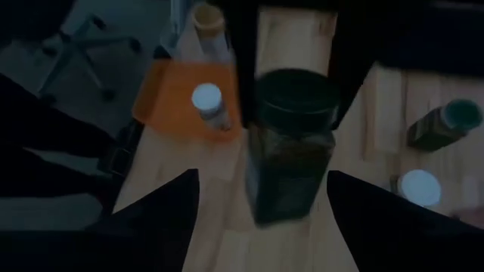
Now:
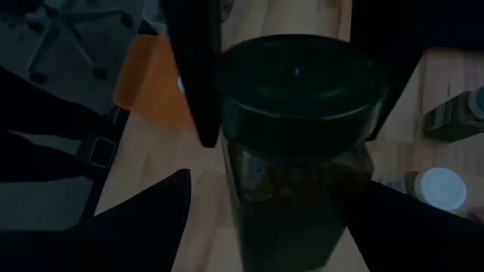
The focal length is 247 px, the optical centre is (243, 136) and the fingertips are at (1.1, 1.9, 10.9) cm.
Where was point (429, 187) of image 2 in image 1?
[409, 187]
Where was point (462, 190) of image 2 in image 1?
[437, 189]
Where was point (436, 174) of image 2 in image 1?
[415, 175]
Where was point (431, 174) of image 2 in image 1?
[410, 176]
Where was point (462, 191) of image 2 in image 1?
[437, 191]
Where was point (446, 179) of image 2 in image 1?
[423, 180]
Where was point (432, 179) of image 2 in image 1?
[411, 179]
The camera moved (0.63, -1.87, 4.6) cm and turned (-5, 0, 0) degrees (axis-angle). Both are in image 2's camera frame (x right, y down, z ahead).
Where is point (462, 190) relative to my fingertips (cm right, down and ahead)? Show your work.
In image 1: (437, 189)
Lens distortion: small
Without the rotation = (437, 189) rotated by (5, 0, 0) degrees = (434, 167)
Parallax in x = 434 - 462 = -28 px
Pixels from centre = 434 - 243 = 191 px
Depth = (focal length · move right - pixels from centre · move ahead) / parallax = (247 · 0.63 - 191 · 4.6) / (-28) = (155.61 - 878.6) / (-28) = -722.99 / (-28) = 25.8 cm
Right of the camera ≈ 23.2 cm
Down from the camera ≈ 5.6 cm
From the fingertips = (right, down, depth) - fingertips = (23.2, 5.6, 25.8) - (1.1, 1.9, 10.9) = (22.1, 3.7, 14.9) cm
Between the fingers? no
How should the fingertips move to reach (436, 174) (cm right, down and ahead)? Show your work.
In image 1: (415, 175)
Lens distortion: small
Without the rotation = (415, 175) rotated by (5, 0, 0) degrees = (413, 153)
Parallax in x = 413 - 436 = -23 px
Pixels from centre = 413 - 243 = 170 px
Depth = (focal length · move right - pixels from centre · move ahead) / parallax = (247 · 0.63 - 170 · 4.6) / (-23) = (155.61 - 782) / (-23) = -626.39 / (-23) = 27.2 cm
Right of the camera ≈ 21.6 cm
Down from the camera ≈ 4.2 cm
From the fingertips = (right, down, depth) - fingertips = (21.6, 4.2, 27.2) - (1.1, 1.9, 10.9) = (20.5, 2.3, 16.3) cm
Between the fingers? no
